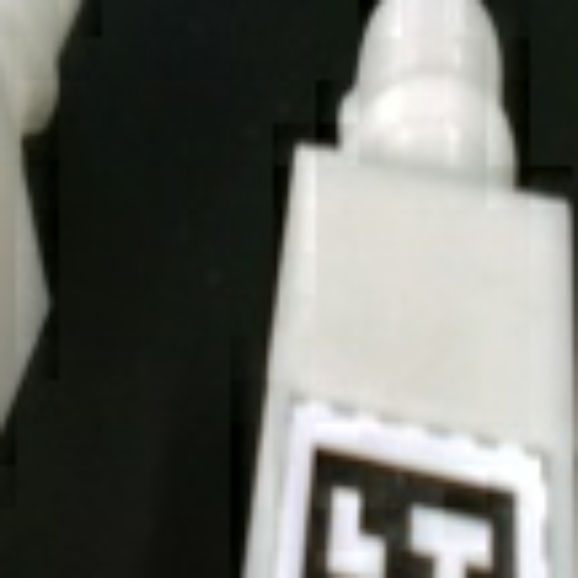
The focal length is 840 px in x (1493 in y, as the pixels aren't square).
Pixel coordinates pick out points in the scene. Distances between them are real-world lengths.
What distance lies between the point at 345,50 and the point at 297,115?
0.039 ft

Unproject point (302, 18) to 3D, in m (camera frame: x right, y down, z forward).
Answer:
(0.002, -0.026, 0.144)

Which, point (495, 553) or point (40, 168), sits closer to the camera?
point (495, 553)

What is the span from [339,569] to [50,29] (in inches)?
2.68

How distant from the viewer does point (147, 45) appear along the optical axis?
5.57 inches

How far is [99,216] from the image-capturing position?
0.422ft

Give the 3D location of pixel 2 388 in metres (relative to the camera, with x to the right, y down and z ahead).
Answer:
(-0.038, 0.007, 0.113)

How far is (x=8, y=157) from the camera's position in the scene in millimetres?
105

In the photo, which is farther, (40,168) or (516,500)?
(40,168)

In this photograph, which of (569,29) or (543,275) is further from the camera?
(569,29)

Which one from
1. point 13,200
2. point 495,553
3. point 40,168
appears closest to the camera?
point 495,553

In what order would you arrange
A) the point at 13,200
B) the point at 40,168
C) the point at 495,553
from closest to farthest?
the point at 495,553
the point at 13,200
the point at 40,168

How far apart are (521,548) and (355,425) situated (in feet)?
0.055

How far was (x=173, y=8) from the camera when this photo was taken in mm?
145

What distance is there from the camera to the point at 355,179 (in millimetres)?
92

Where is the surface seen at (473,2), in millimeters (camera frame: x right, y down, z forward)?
(24, -21, 110)

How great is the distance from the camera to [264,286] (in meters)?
0.124

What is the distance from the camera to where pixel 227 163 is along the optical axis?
13.2cm

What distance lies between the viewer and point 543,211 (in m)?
0.090

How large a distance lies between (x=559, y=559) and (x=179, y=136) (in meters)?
0.077

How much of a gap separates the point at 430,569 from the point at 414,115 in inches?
1.43

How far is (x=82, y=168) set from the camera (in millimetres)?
132
